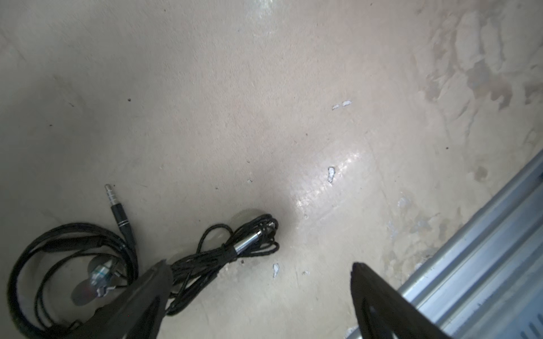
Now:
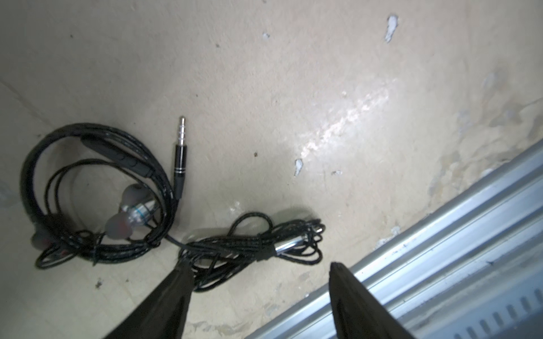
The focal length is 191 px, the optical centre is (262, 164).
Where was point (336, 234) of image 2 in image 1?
[311, 326]
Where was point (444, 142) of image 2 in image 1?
[381, 245]
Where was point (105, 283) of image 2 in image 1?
out of view
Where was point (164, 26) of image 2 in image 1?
[181, 179]
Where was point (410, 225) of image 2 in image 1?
hidden
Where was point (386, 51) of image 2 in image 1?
[330, 188]
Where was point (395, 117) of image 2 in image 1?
[343, 229]
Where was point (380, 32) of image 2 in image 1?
[324, 177]
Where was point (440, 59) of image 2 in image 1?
[366, 191]
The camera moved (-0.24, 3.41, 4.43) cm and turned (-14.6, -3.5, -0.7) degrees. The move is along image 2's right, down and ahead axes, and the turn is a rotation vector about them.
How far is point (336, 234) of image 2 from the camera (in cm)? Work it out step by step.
In image 1: (311, 326)
Lens distortion: small, but non-square pixels can throw off triangulation
Depth: about 12.3 cm
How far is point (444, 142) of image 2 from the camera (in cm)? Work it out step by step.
In image 1: (381, 245)
Lens distortion: small
Corrected for the turn = (381, 245) rotated by (14.6, 3.5, 0.7) degrees = (388, 196)
Shift in x = 388 - 444 = -56 px
Pixels from centre = 388 - 262 = 126 px
Depth = (focal length * move right - pixels from centre * move ahead) / shift = (191 * (-0.24) - 126 * 4.43) / (-56) = (-45.84 - 558.18) / (-56) = -604.02 / (-56) = 10.8 cm
